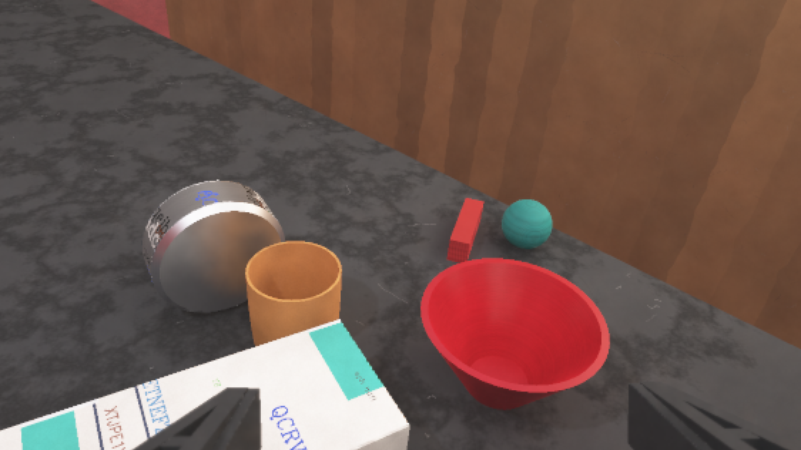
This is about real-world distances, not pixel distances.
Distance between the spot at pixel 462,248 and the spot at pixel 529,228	0.054 metres
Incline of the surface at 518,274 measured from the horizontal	59 deg
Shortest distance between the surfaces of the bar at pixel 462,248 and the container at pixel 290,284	0.109 metres
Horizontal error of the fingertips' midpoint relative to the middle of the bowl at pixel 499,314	0.187 metres
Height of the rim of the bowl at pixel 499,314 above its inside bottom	0.052 metres
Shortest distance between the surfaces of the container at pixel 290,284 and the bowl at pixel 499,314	0.050 metres
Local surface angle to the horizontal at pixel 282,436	0 deg
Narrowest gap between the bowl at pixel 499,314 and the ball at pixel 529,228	0.084 metres
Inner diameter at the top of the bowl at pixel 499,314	0.097 metres
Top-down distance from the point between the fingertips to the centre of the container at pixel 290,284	0.213 metres
